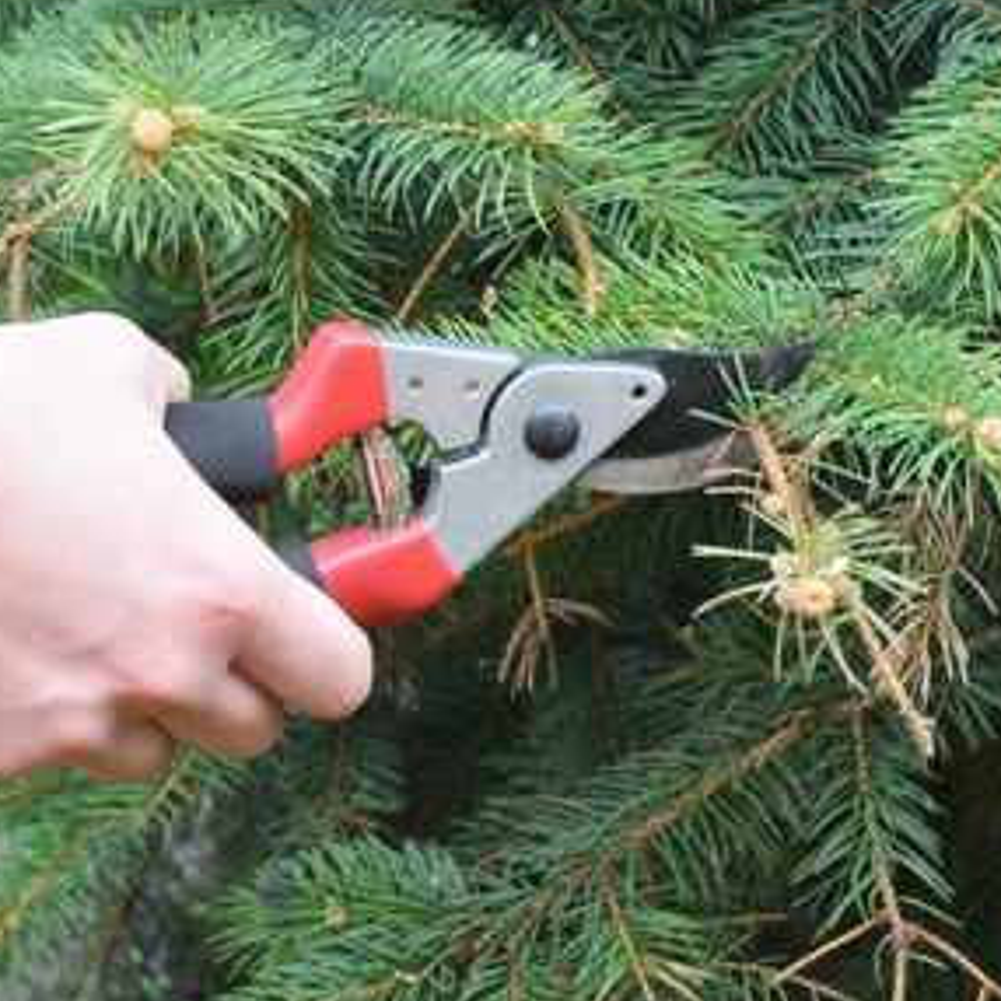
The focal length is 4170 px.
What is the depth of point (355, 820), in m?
1.064
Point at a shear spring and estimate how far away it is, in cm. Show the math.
Location: (383, 477)
Edge pixels: (376, 428), (393, 530)
Apparent size = √((393 − 376)² + (530 − 428)²) = 103 px
Physical size ≈ 2.3 cm
Depth = focal length × physical size / apparent size = 4170 × 2.3 / 103 = 93.1 cm
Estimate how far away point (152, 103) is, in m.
0.905
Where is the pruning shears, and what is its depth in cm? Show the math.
Location: (474, 442)
Edge pixels: (208, 477), (803, 365)
Apparent size = √((803 − 208)² + (477 − 365)²) = 605 px
Physical size ≈ 13.2 cm
Depth = focal length × physical size / apparent size = 4170 × 13.2 / 605 = 91.0 cm
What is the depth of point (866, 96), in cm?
103.2
